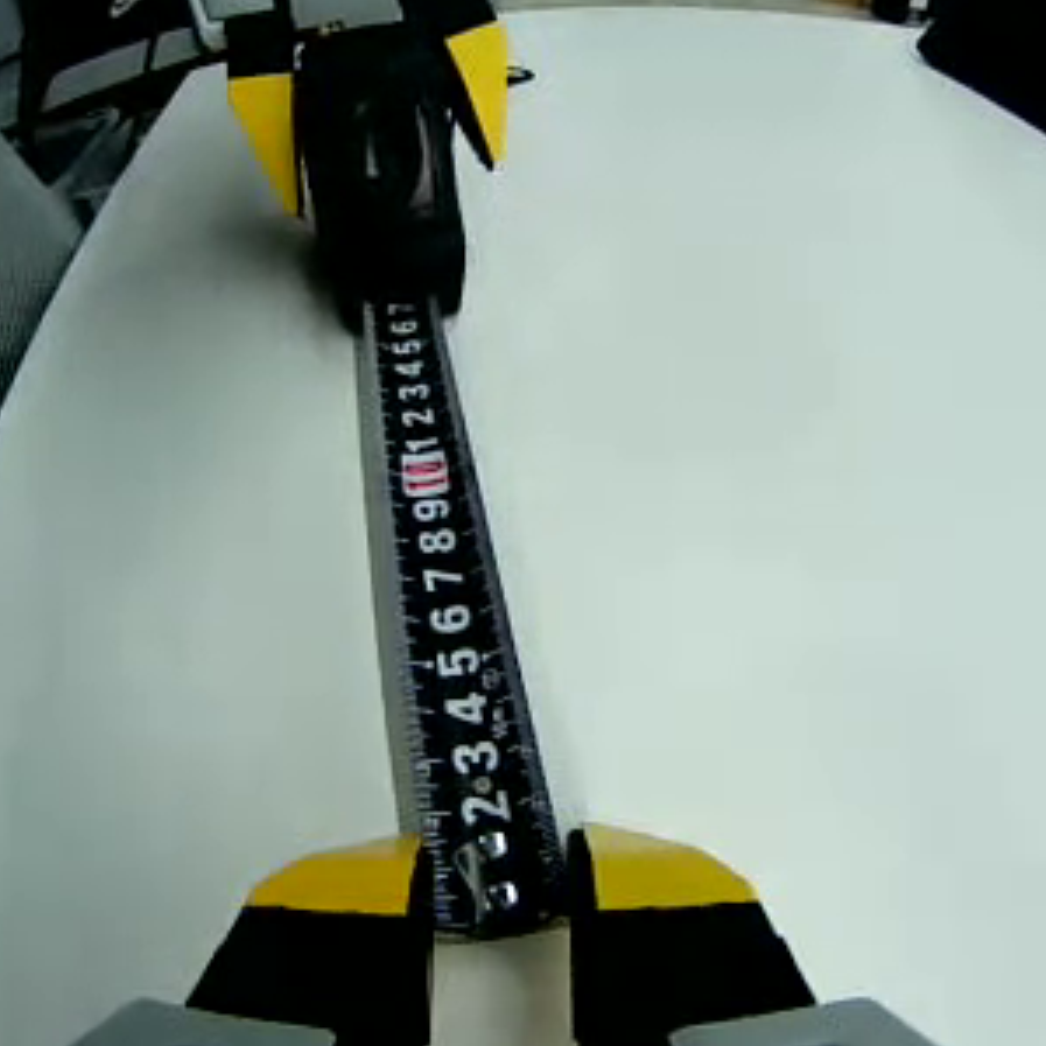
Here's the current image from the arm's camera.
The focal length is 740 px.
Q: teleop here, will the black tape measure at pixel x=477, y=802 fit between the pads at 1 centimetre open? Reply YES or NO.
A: NO
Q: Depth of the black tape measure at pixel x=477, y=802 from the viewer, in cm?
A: 11.9 centimetres
